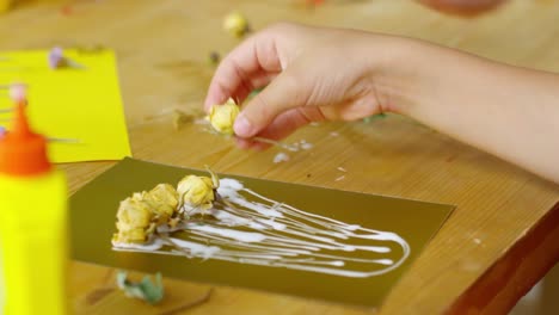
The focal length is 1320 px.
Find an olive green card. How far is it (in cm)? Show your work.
Position in the image: (264, 234)
Opposite edges: (71, 216), (422, 248)
Size in the image = sqrt((422 - 71)^2 + (248 - 216)^2) = 352 px
Real size: about 20.2 cm
Depth = focal length * real size / size in the image = 1320 * 20.2 / 352 = 75.8 cm
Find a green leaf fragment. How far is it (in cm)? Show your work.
Position in the image: (141, 288)
Opposite edges: (116, 280), (163, 294)
Size in the image = sqrt((163 - 116)^2 + (294 - 280)^2) = 49 px
Real size: about 2.5 cm
Depth = focal length * real size / size in the image = 1320 * 2.5 / 49 = 67.3 cm
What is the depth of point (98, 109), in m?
0.931
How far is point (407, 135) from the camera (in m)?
0.900
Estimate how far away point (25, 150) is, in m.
0.592
